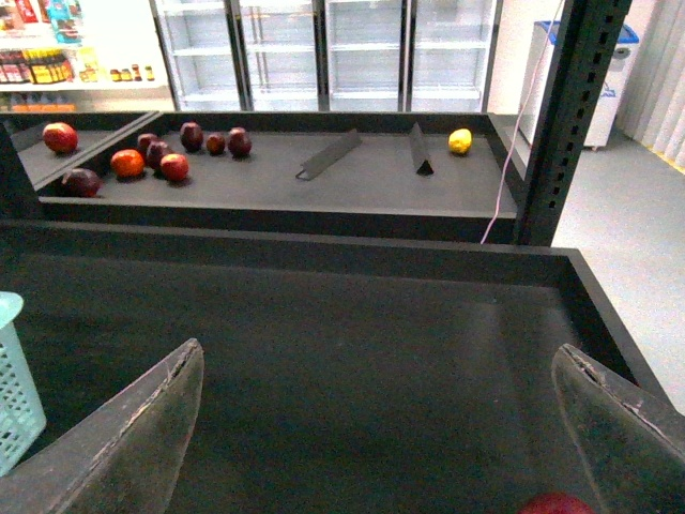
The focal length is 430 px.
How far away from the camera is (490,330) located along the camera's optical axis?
2.262 feet

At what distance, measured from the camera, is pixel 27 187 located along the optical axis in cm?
90.2

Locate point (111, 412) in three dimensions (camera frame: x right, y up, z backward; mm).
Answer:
(-39, -26, -72)

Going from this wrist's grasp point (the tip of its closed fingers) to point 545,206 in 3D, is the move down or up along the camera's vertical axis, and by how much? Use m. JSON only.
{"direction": "up", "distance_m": 0.119}

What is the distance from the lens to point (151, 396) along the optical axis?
0.079 m

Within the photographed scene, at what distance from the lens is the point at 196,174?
123.3 centimetres

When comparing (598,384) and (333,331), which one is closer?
(598,384)

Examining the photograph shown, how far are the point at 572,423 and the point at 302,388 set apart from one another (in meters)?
0.538

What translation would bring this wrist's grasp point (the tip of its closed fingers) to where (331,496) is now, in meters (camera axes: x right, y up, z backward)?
(-0.021, -0.239, -0.373)

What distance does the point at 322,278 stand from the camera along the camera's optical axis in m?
0.814

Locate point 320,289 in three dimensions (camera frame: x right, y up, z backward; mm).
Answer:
(-41, -50, -785)

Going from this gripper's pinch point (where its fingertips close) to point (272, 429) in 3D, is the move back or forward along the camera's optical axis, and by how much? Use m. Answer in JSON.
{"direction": "forward", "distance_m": 0.443}

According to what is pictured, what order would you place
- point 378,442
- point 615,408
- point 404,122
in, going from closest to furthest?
point 615,408 → point 378,442 → point 404,122

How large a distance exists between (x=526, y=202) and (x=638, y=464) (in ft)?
2.480

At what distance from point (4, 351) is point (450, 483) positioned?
0.512 meters

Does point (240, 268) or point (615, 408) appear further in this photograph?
point (240, 268)

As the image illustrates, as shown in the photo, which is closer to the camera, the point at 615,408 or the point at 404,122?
the point at 615,408

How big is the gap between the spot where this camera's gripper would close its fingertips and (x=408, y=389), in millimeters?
527

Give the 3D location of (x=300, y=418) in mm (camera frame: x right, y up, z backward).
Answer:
(-56, -205, -559)

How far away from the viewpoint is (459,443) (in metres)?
0.526

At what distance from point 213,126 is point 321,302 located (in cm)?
107.7

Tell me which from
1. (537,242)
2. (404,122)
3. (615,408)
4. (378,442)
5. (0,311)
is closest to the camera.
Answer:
(615,408)

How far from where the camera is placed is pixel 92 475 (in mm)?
61

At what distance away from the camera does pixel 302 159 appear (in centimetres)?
131.4

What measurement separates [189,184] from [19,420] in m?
0.785

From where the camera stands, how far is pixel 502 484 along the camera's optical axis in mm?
481

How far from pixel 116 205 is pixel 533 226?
0.862 meters
